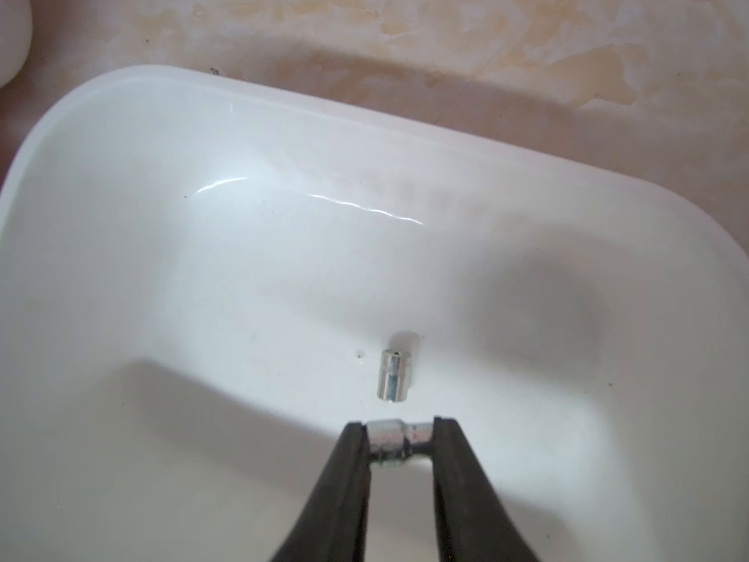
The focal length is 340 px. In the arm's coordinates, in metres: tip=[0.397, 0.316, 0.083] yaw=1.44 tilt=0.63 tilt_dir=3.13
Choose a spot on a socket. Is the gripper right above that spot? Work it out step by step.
Socket: at (389, 439)
Going straight down, the gripper lands at: (399, 447)
Gap right in the image ≈ -0.002 m
Gap up in the image ≈ 0.003 m
Image right, in the arm's axes = (cos(yaw), sin(yaw)) = (cos(1.44), sin(1.44)) = (0.130, 0.991)
Image up, in the arm's axes = (-sin(yaw), cos(yaw)) = (-0.991, 0.130)
Move = gap right · image right + gap up · image up = -0.002 · (0.130, 0.991) + 0.003 · (-0.991, 0.130) = (-0.003, -0.002) m
Target = tip + move = (0.397, 0.316) + (-0.003, -0.002) = (0.394, 0.314) m
Distance to move = √((-0.003)² + (-0.002)²) = 0.004 m
Lined up (within 0.02 m)? 0.004 < 0.02, so yes
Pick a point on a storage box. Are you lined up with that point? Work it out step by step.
Storage box: at (132, 115)
Going straight down, the gripper lands at: (399, 447)
Gap right in the image ≈ -0.108 m
Gap up in the image ≈ 0.105 m
Image right, in the arm's axes = (cos(yaw), sin(yaw)) = (cos(1.44), sin(1.44)) = (0.130, 0.991)
Image up, in the arm's axes = (-sin(yaw), cos(yaw)) = (-0.991, 0.130)
Move = gap right · image right + gap up · image up = -0.108 · (0.130, 0.991) + 0.105 · (-0.991, 0.130) = (-0.118, -0.093) m
Target = tip + move = (0.397, 0.316) + (-0.118, -0.093) = (0.279, 0.223) m
Distance to move = √((-0.118)² + (-0.093)²) = 0.150 m
Lined up (within 0.02 m)? 0.150 ≥ 0.02, so no
